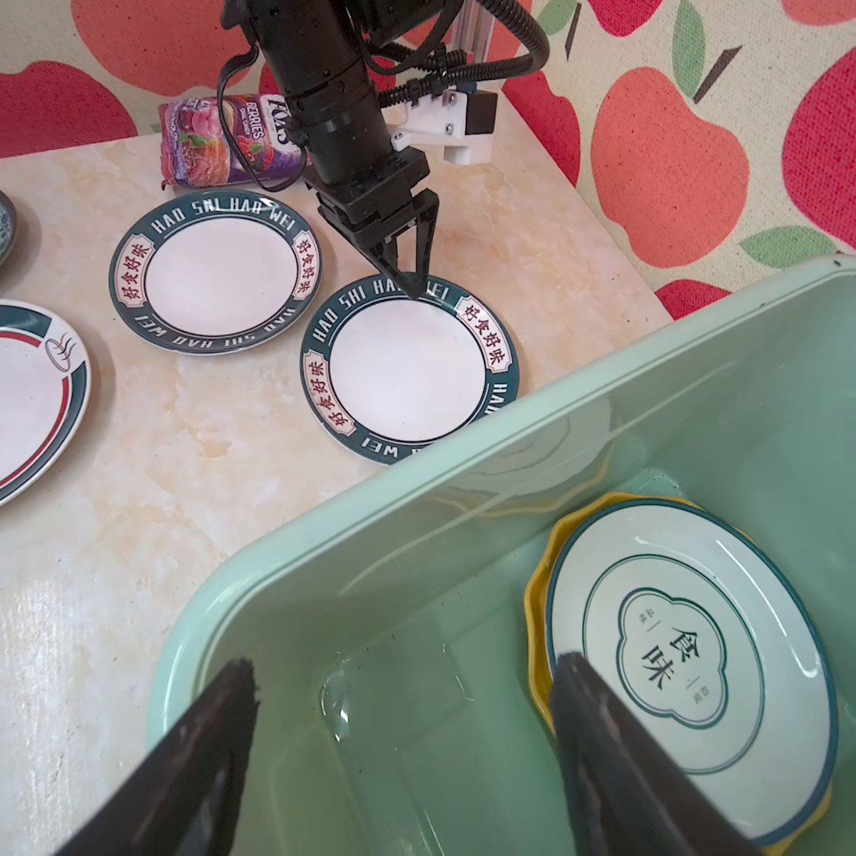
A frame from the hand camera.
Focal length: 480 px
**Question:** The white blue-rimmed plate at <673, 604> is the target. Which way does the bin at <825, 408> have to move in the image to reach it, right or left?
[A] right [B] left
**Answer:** B

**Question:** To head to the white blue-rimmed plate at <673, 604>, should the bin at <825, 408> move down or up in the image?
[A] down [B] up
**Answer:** A

